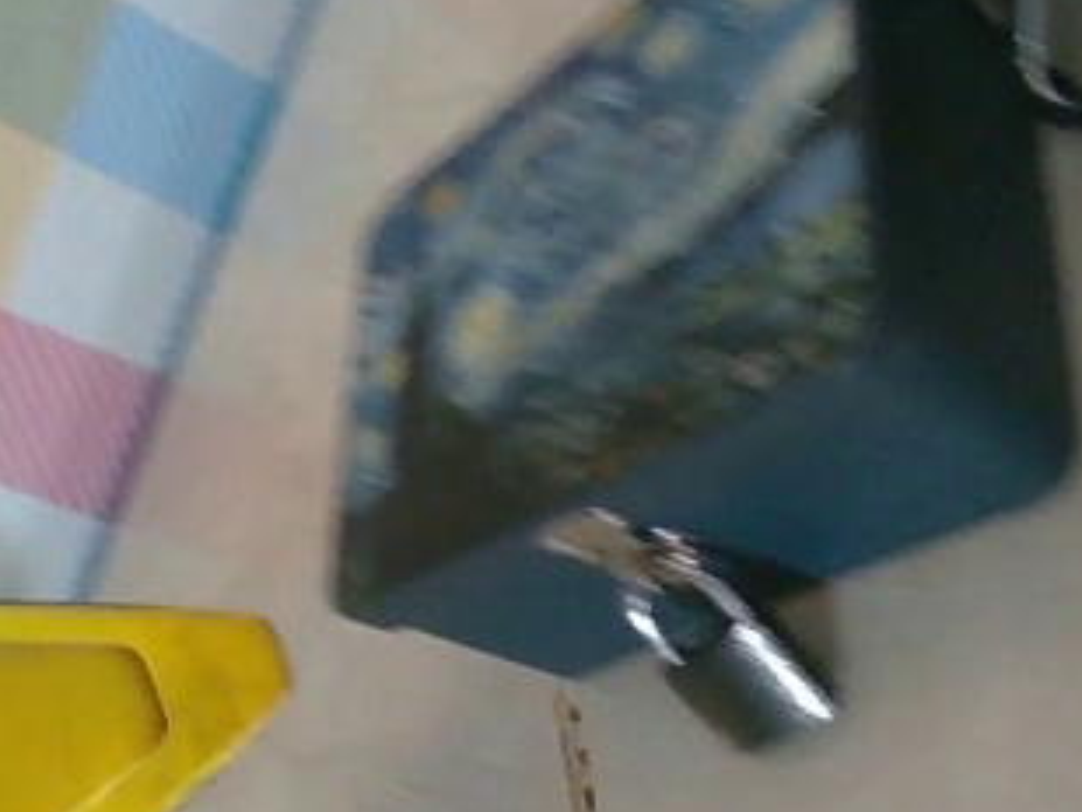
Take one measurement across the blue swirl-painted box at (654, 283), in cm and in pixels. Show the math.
True size ≈ 18.2 cm
Opposite edges: (351, 399), (1035, 138)
Size in the image = √((1035 - 351)² + (399 - 138)²) = 732 px
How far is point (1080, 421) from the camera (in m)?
0.287
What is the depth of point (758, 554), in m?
0.308
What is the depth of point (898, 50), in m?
0.269
